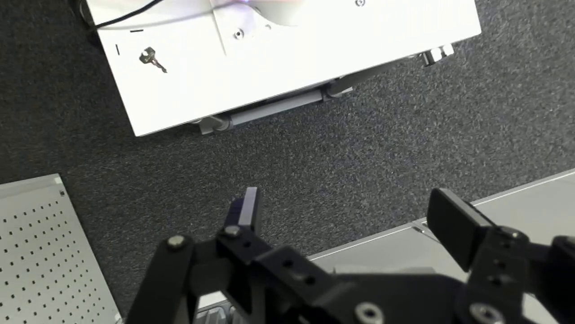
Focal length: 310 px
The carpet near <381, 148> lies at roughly 1.320 metres from the camera.
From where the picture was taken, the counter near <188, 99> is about 0.484 metres away.
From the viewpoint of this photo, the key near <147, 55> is 0.474 metres away.
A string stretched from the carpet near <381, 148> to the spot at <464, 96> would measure 0.432 metres.
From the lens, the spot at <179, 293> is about 0.084 metres away.
